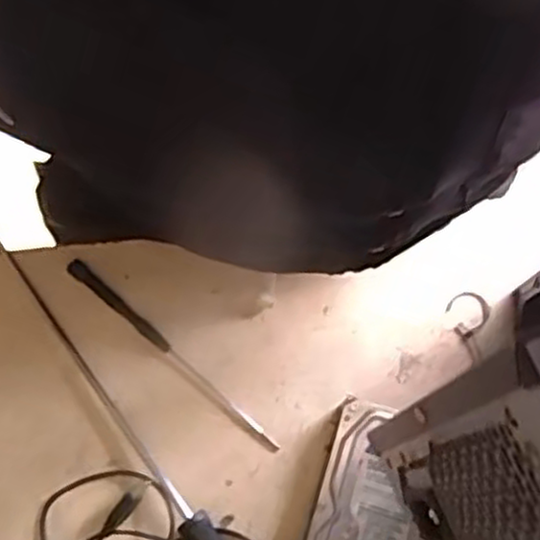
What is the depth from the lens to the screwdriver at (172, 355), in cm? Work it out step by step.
Opposite edges: (69, 262), (279, 449)
Physical span across the view ≈ 19.5 cm
Span in the image = sqrt((279 - 69)^2 + (449 - 262)^2) = 281 px
Focal length ≈ 760 px
Depth = focal length * physical span / span in the image = 760 * 19.5 / 281 = 52.7 cm
